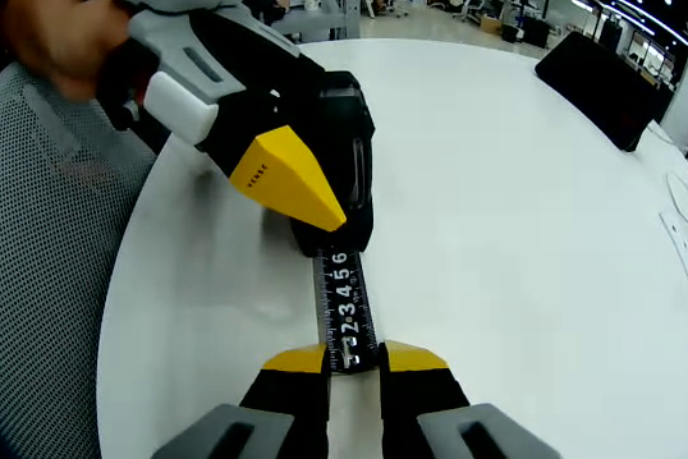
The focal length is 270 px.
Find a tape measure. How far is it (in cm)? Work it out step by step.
Pixel: (343, 308)
Endpoints: (319, 315), (368, 305)
Size in pixels = √((368 − 319)² + (315 − 305)²) = 50 px
Physical size ≈ 2.4 cm
Distance from the camera = focal length × physical size ÷ size in pixels = 270 × 2.4 ÷ 50 = 13.0 cm
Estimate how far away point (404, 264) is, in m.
0.153
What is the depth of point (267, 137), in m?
0.100
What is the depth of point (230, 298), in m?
0.141
